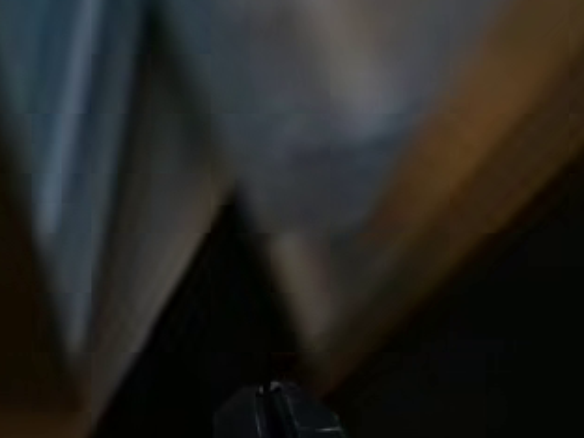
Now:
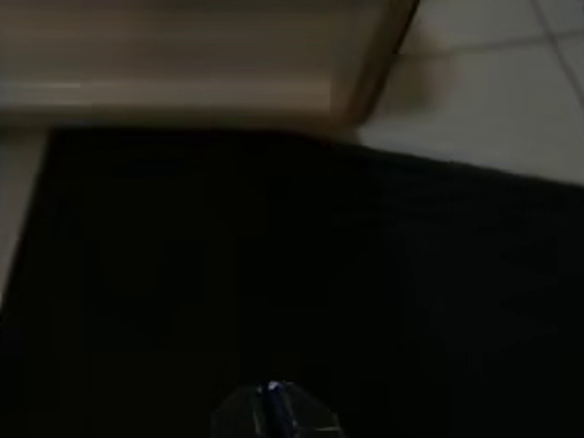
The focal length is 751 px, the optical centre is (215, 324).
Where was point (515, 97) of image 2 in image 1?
out of view
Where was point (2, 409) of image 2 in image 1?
[209, 279]
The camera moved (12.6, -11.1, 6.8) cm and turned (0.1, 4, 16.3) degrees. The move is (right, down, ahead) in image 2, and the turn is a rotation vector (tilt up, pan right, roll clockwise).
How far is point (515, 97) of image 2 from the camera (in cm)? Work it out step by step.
Same point in image 1: out of view, so can't triangulate
Estimated depth ≈ 86.8 cm
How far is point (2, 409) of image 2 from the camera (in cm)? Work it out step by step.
Same point in image 1: (209, 279)
Lens distortion: small
With the camera's turn undone = (209, 279) rotated by (-0.1, -4, -16.3) degrees = (145, 291)
Parallax in x = 145 - 2 = 143 px
Pixels from centre = 145 - 215 = -70 px
Depth = (focal length × move right - pixels from centre × move ahead) / parallax = (751 × 12.6 - (-70) × 6.8) / 143 = (9462.6 - (-476)) / 143 = 9938.6 / 143 = 69.5 cm
